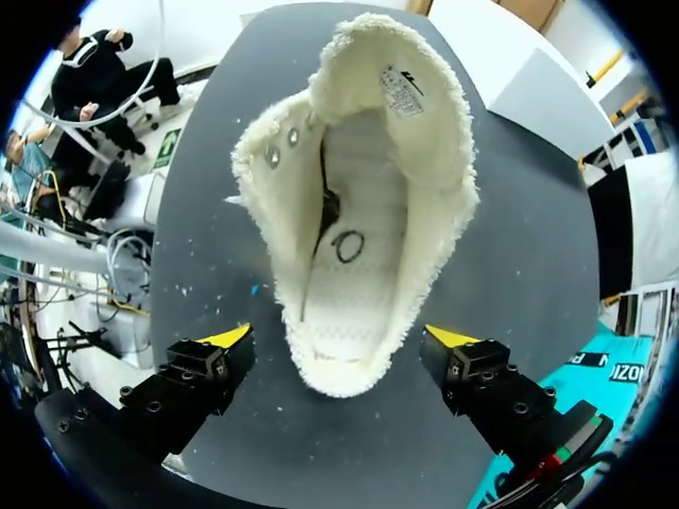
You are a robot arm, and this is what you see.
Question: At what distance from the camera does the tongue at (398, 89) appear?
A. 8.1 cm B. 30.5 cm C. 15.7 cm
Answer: A. 8.1 cm

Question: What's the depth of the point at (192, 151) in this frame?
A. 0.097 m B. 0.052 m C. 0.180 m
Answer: C. 0.180 m

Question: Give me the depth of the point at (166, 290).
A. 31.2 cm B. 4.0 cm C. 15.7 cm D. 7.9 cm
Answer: C. 15.7 cm

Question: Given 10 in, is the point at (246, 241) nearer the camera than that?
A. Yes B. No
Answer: A. Yes

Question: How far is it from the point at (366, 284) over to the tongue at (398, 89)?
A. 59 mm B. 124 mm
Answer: B. 124 mm

